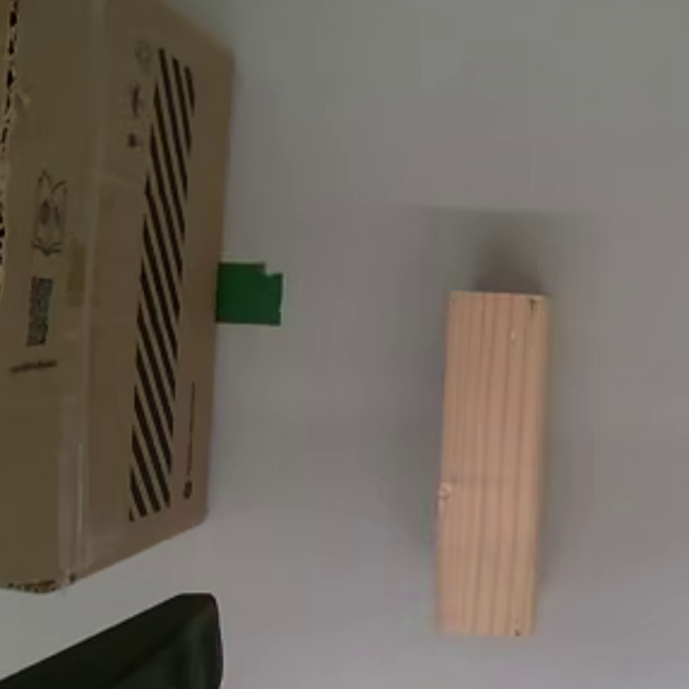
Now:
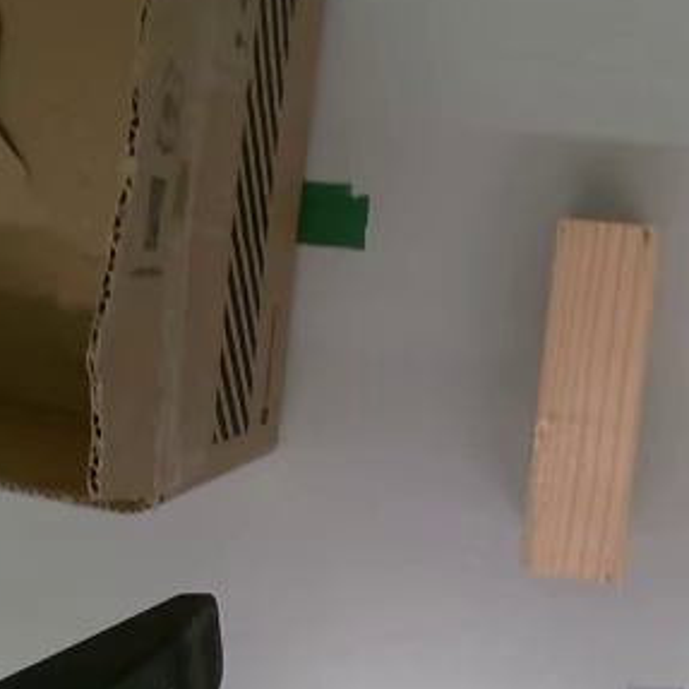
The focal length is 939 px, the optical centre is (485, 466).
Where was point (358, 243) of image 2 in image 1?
[274, 319]
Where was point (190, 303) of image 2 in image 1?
[94, 390]
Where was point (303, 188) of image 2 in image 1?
[219, 269]
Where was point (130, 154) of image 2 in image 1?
out of view
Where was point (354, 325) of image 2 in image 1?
[274, 398]
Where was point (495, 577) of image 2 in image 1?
[423, 636]
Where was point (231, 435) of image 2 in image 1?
[150, 511]
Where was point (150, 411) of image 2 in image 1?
[48, 497]
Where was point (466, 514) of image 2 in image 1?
[392, 576]
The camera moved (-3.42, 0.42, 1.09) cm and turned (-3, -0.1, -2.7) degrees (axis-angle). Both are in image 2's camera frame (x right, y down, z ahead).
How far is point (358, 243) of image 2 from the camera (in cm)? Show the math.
Match in image 1: (274, 319)
Lens distortion: small
Corrected for the turn = (274, 319) rotated by (3, 0.1, 2.7) degrees = (282, 258)
Parallax in x = 282 − 358 = -76 px
Pixels from centre = 282 − 485 = -203 px
Depth = (focal length × move right − pixels from centre × move ahead) / parallax = (939 × (-3.42) − (-203) × 1.09) / (-76) = (-3211.38 − (-221.27)) / (-76) = -2990.11 / (-76) = 39.3 cm
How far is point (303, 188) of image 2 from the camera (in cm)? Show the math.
Match in image 1: (219, 269)
Lens distortion: small
Corrected for the turn = (219, 269) rotated by (3, 0.1, 2.7) degrees = (228, 205)
Parallax in x = 228 − 303 = -75 px
Pixels from centre = 228 − 485 = -257 px
Depth = (focal length × move right − pixels from centre × move ahead) / parallax = (939 × (-3.42) − (-257) × 1.09) / (-75) = (-3211.38 − (-280.13)) / (-75) = -2931.25 / (-75) = 39.1 cm
